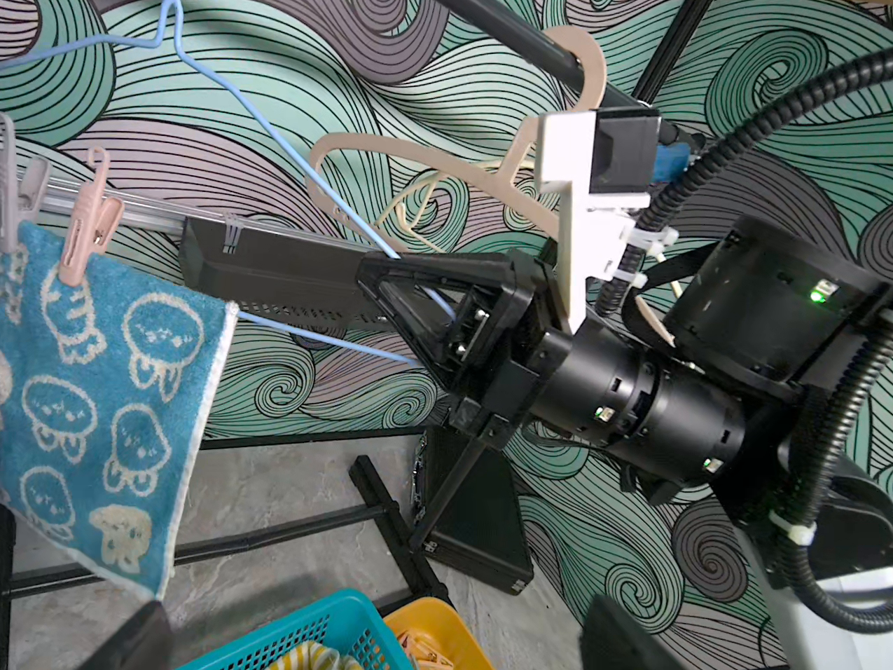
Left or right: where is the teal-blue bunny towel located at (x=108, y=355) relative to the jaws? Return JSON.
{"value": "left"}
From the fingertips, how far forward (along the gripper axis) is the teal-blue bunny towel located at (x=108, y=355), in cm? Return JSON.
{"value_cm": 19.4}
